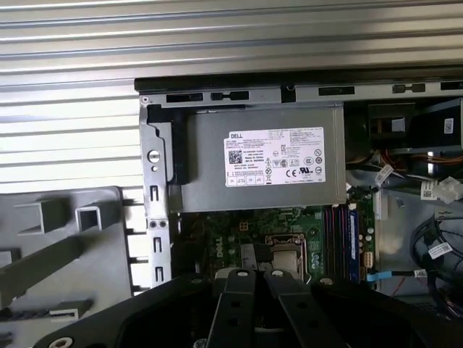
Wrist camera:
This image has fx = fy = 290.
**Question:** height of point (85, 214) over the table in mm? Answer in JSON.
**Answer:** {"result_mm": 29}

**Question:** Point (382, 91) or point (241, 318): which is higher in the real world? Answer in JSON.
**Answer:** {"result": "point (241, 318)"}

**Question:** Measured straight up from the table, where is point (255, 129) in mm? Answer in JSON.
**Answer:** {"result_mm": 147}

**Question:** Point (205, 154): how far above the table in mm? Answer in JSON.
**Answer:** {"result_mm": 148}

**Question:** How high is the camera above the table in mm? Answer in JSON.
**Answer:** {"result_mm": 371}

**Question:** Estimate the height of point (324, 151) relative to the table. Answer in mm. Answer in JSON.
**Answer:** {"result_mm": 146}

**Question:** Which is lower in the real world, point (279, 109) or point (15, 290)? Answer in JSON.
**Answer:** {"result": "point (15, 290)"}

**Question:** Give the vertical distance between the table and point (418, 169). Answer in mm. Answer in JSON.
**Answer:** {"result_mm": 0}

